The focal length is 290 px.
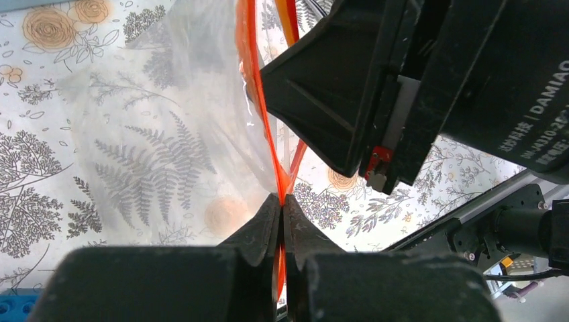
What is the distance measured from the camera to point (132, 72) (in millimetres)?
281

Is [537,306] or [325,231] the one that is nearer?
[325,231]

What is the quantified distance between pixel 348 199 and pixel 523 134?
0.882ft

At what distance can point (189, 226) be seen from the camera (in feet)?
0.939

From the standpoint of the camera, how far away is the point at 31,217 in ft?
0.803

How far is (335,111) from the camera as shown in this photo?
0.123 metres

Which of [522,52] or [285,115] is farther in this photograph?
[285,115]

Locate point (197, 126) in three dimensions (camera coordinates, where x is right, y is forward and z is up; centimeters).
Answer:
(-9.1, 29.8, 3.9)

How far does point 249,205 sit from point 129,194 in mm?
116

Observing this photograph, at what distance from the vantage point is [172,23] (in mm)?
298

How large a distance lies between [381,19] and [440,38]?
0.026 metres

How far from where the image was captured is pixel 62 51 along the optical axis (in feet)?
0.864

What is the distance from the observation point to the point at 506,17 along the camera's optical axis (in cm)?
7.5

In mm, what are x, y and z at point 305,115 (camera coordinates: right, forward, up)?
(10, 143, 24)

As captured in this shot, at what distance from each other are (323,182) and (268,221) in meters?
0.240

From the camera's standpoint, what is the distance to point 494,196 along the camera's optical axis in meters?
0.421

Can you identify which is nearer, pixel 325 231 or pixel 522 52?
pixel 522 52

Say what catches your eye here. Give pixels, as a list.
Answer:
- orange-red zipper (258,100)
- clear zip-top bag (168,134)
